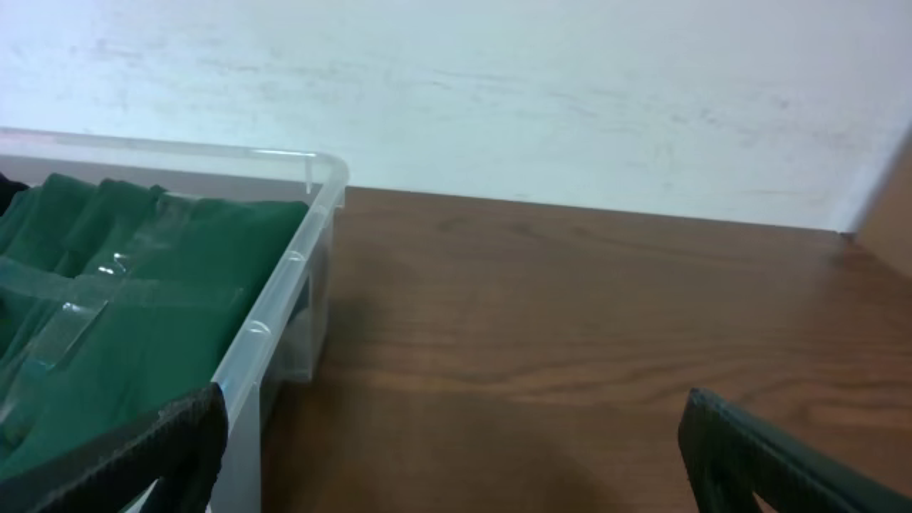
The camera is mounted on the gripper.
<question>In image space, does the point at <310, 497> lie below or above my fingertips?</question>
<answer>below</answer>
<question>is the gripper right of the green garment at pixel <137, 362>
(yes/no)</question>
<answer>yes</answer>
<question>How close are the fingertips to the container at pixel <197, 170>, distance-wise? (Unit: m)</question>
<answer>about 0.304 m</answer>
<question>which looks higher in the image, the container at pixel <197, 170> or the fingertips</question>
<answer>the container at pixel <197, 170></answer>
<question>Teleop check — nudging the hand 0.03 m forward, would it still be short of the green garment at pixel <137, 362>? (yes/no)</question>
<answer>yes</answer>
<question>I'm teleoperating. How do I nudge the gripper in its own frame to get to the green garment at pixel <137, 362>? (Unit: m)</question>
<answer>0.114 m to the left, 0.033 m down, 0.062 m forward</answer>
